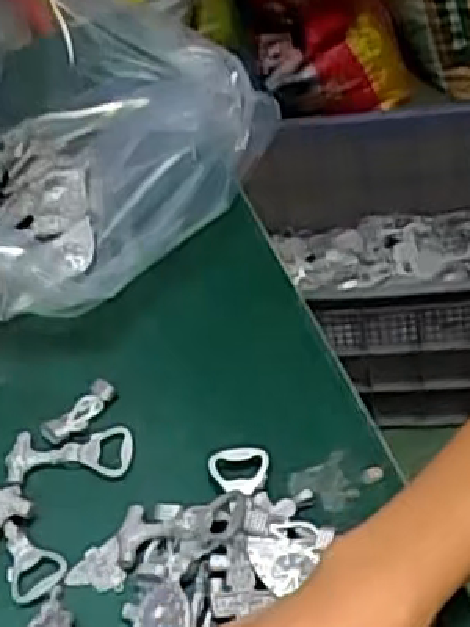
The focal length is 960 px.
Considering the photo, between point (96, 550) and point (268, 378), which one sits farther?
point (268, 378)

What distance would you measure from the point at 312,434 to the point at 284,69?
1.42 m

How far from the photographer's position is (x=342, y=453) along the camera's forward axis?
1.570 feet

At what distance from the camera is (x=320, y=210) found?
146.3 centimetres

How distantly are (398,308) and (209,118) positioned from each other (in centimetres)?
61.9

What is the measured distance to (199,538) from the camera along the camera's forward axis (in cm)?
44.3

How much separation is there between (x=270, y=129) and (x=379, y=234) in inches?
36.36

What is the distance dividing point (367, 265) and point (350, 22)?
0.65 meters

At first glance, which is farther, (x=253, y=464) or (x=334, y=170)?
(x=334, y=170)

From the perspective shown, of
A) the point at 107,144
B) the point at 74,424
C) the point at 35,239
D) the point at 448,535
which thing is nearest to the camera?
the point at 448,535

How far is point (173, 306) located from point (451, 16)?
4.773ft

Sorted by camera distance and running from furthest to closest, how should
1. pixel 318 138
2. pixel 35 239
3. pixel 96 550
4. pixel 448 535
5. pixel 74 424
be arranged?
1. pixel 318 138
2. pixel 35 239
3. pixel 74 424
4. pixel 96 550
5. pixel 448 535

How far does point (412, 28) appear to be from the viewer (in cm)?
184.2

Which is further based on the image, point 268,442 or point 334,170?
point 334,170

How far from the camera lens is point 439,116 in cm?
138.9

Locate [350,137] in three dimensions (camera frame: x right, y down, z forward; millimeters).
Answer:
(164, -247, 1405)

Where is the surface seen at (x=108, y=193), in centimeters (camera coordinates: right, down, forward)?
(-8.0, -7.5, 63.2)

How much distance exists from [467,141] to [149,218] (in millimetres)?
925

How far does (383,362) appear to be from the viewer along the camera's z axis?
1.28 m

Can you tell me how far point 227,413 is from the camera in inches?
19.78

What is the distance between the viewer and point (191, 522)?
451 millimetres

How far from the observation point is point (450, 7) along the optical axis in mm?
1824

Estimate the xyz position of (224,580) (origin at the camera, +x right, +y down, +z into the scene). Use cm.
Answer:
(-0.5, 12.0, 42.5)
